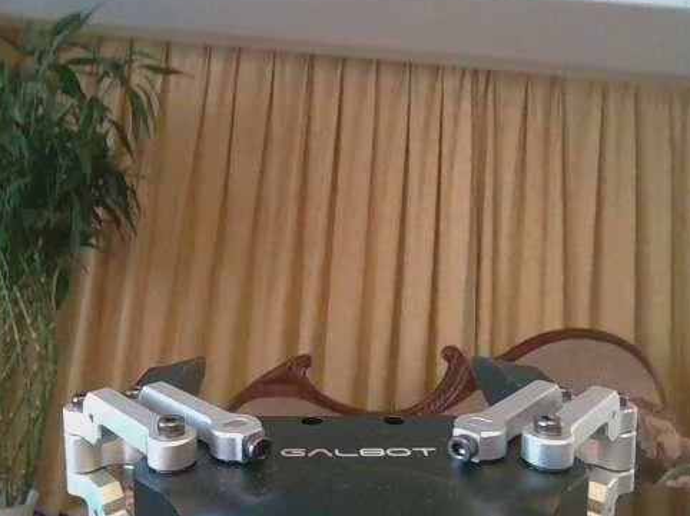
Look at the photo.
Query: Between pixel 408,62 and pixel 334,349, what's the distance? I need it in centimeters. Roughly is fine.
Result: Somewhere around 146 cm.
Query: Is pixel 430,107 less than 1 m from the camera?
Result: no
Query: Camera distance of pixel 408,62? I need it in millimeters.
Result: The camera is 2802 mm from pixel 408,62.
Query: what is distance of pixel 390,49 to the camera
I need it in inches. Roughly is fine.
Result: It's roughly 104 in from the lens.
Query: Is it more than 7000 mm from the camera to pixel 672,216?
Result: no
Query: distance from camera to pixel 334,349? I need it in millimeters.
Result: I'd say 2636 mm.
